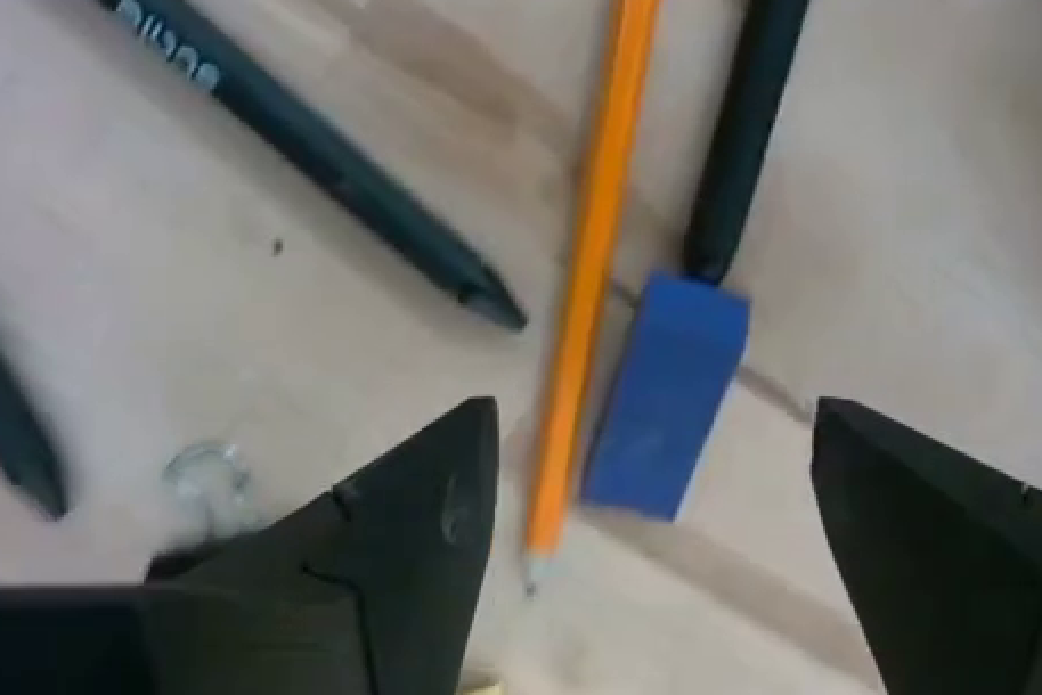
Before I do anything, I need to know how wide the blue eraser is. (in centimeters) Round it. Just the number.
2
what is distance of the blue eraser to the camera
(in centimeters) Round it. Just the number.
14
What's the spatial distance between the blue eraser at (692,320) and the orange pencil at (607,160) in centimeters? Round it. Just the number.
3
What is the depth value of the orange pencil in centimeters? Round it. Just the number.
13
